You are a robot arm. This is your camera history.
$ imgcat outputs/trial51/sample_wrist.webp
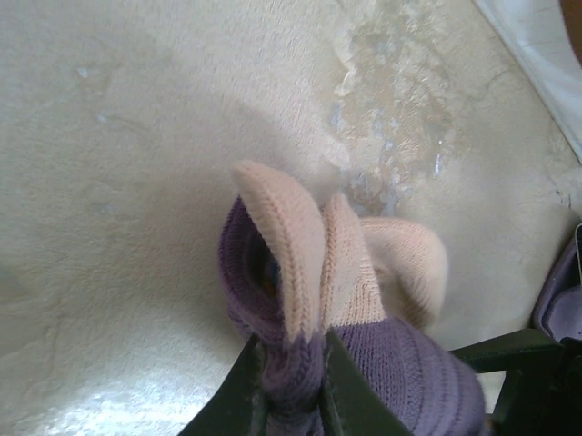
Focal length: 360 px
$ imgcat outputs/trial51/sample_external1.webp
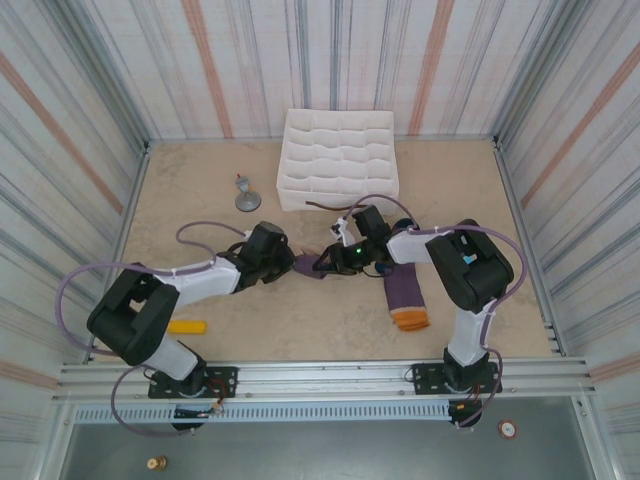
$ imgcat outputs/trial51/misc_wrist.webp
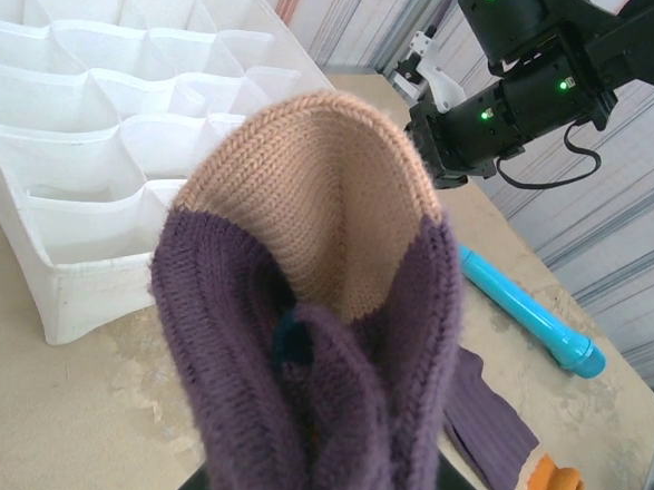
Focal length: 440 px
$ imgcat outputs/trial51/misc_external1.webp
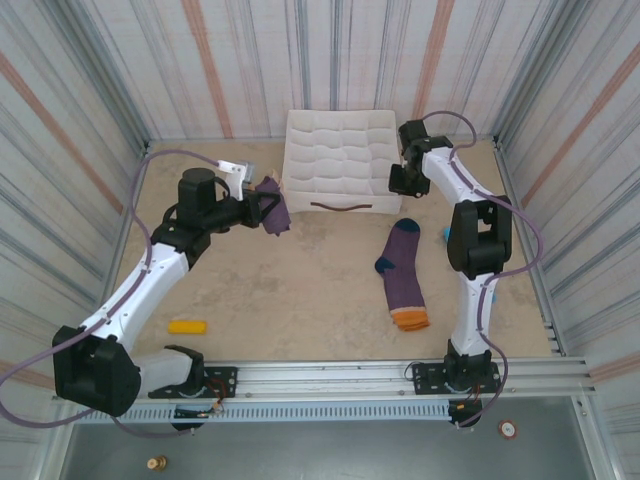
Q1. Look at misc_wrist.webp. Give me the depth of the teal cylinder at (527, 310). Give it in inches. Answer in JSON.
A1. {"estimate_in": 21.7}

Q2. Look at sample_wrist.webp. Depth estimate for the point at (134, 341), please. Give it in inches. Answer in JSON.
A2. {"estimate_in": 4.1}

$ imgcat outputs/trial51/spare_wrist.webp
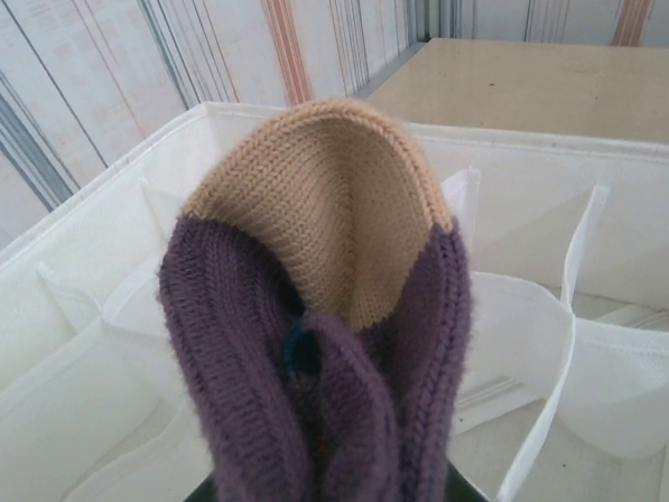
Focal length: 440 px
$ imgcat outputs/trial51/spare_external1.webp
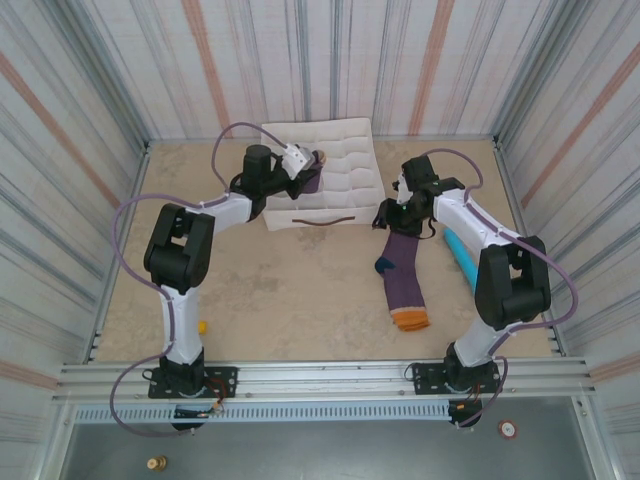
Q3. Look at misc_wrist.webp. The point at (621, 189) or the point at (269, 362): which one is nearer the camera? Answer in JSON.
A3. {"estimate": "point at (269, 362)"}

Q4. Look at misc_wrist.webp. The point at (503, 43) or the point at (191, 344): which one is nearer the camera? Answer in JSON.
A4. {"estimate": "point at (191, 344)"}

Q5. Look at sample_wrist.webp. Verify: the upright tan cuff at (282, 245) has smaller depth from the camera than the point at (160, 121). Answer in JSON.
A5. {"estimate": true}

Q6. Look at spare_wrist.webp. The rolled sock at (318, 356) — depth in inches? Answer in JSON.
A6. {"estimate_in": 3.0}

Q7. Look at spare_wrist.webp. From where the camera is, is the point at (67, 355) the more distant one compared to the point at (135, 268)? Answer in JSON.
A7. {"estimate": false}

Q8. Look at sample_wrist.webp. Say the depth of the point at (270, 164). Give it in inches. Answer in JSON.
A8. {"estimate_in": 4.9}

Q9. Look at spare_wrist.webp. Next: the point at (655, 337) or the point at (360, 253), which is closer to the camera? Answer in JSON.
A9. {"estimate": "point at (360, 253)"}

